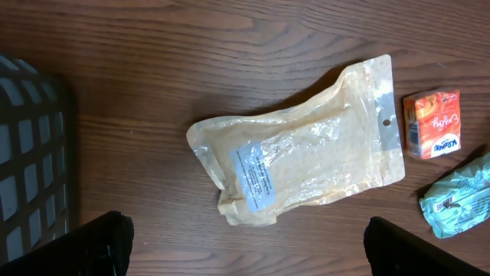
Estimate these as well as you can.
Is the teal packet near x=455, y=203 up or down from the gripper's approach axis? Down.
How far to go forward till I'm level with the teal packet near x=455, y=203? 18.1 cm.
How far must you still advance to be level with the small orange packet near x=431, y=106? 19.7 cm.
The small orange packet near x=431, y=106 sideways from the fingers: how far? Right 21.1 cm.
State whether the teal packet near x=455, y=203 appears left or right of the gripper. Right.
